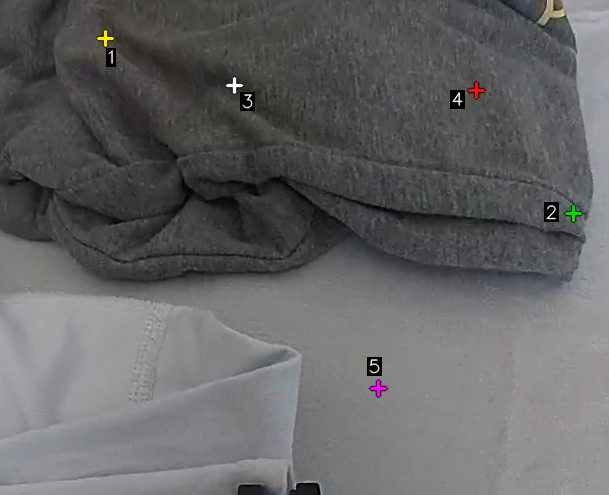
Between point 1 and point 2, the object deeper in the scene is point 1.
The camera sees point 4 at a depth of 8.1 inches.
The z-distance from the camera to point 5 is 6.6 inches.
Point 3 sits 8.1 inches from the camera.
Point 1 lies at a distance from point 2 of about 8.0 inches.
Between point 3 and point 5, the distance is 4.7 inches.
